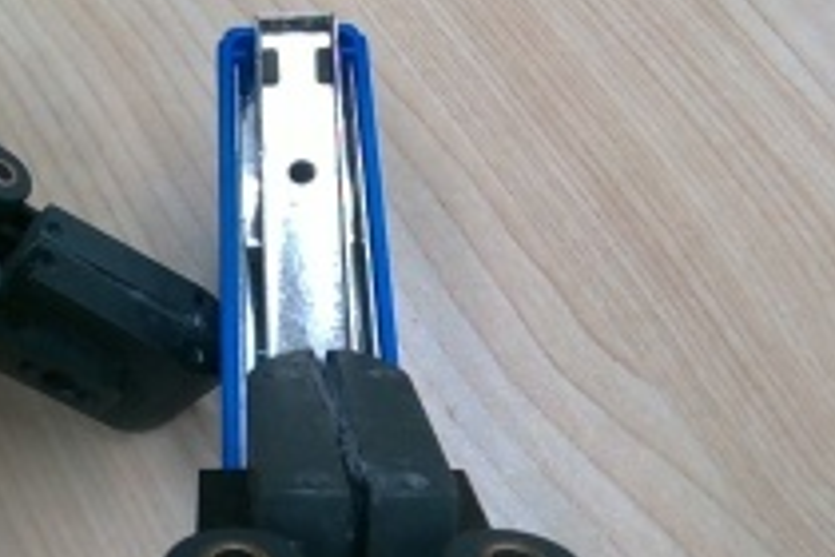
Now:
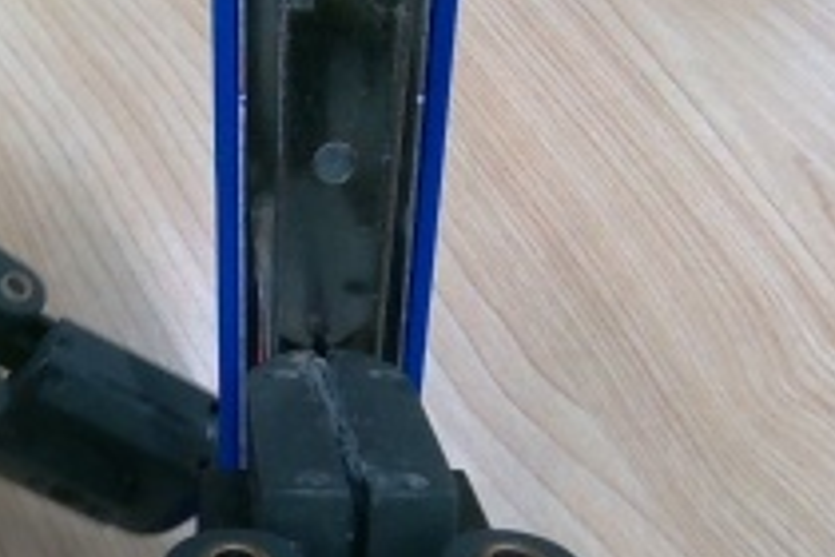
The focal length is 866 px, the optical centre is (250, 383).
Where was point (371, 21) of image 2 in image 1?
moved
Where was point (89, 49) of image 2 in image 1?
out of view
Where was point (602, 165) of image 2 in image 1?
[663, 98]
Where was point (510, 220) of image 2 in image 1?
[558, 165]
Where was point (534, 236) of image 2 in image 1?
[586, 182]
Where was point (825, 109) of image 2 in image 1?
out of view
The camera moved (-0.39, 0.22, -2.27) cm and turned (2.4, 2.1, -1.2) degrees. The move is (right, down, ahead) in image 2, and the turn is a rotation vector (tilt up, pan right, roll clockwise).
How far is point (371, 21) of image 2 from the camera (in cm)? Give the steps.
Match in image 1: it moved, so can't triangulate
Estimated depth ≈ 8.6 cm
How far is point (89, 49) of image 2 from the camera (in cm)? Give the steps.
Match in image 1: out of view, so can't triangulate
Estimated depth ≈ 23.0 cm
